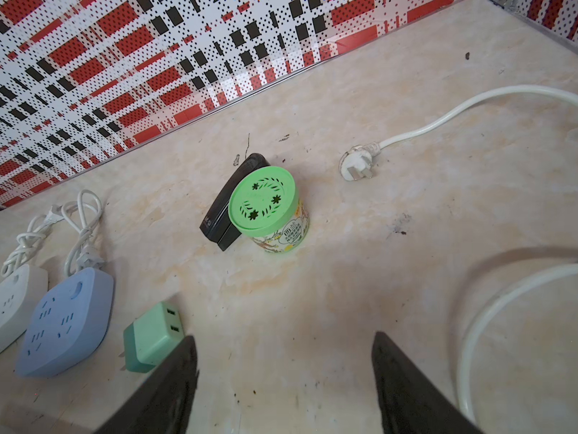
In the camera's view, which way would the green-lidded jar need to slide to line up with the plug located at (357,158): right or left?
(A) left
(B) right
B
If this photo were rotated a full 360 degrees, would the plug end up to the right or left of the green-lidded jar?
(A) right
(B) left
A
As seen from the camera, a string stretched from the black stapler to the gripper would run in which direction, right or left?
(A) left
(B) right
B
